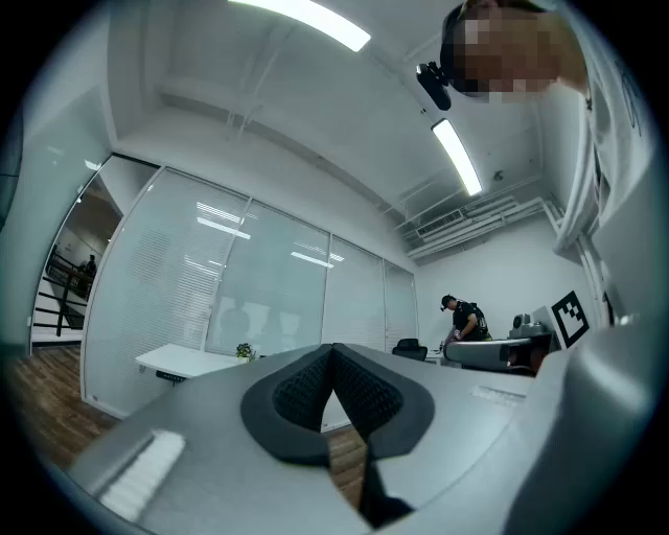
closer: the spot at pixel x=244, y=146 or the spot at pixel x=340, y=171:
the spot at pixel x=244, y=146
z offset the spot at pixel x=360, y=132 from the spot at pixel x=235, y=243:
1.3 ft
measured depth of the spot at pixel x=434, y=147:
5.8 ft
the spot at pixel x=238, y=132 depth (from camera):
5.2 ft
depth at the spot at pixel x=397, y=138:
5.8 ft
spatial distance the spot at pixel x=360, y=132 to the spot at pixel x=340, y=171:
2.5 ft
